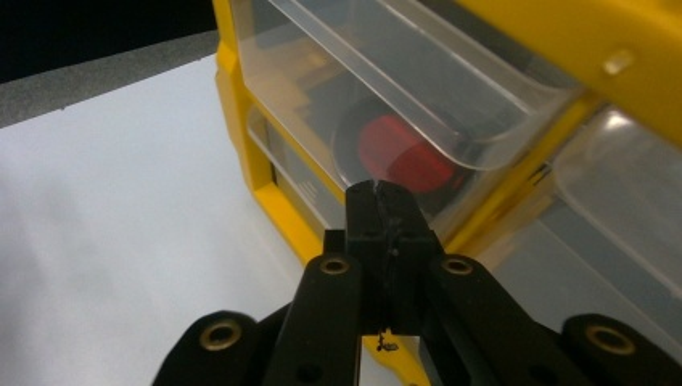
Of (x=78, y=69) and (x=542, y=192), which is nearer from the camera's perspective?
(x=542, y=192)

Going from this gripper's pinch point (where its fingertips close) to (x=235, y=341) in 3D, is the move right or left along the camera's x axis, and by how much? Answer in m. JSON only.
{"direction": "left", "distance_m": 0.026}

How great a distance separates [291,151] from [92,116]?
23.7cm

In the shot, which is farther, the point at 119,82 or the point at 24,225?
the point at 119,82

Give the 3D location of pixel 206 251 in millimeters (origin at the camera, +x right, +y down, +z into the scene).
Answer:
(-93, 41, 243)

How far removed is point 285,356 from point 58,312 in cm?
23.9

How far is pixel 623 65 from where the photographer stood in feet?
0.155

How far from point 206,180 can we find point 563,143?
0.255 meters

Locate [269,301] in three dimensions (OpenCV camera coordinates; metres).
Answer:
(-0.047, 0.072, 0.229)

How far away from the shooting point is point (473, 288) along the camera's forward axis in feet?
0.215

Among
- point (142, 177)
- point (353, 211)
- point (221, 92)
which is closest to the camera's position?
point (353, 211)

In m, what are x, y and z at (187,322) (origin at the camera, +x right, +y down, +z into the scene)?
(-0.096, 0.082, 0.218)

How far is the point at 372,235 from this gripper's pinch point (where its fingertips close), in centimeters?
3.0

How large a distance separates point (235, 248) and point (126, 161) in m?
0.119

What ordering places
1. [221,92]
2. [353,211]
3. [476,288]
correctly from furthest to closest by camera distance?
1. [221,92]
2. [353,211]
3. [476,288]

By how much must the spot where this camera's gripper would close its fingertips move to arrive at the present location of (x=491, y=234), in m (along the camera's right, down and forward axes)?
(0.030, 0.004, -0.023)

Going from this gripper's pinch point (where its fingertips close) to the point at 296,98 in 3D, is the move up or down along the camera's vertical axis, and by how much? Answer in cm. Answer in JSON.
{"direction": "up", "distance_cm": 4.6}

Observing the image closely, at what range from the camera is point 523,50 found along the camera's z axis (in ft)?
0.203

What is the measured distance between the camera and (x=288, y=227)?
231 millimetres

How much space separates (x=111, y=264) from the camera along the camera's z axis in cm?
23.2

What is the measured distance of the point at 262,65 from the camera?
0.153 meters

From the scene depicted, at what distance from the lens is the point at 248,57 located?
15.3cm

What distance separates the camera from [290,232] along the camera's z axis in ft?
0.753

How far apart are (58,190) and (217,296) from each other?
0.149 metres

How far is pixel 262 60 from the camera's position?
151mm

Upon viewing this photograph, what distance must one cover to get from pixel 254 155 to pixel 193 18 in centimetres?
118.2
